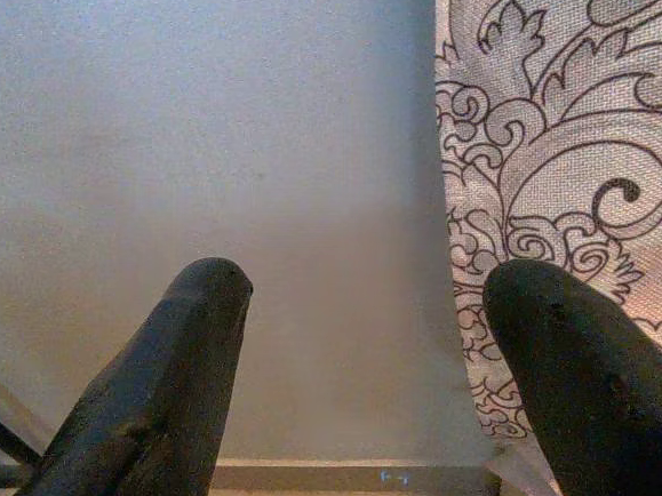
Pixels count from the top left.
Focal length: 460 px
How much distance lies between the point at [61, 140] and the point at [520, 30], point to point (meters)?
0.375
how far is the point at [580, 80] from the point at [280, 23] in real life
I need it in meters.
0.216
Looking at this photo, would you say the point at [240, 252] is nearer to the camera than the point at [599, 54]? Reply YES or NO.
NO
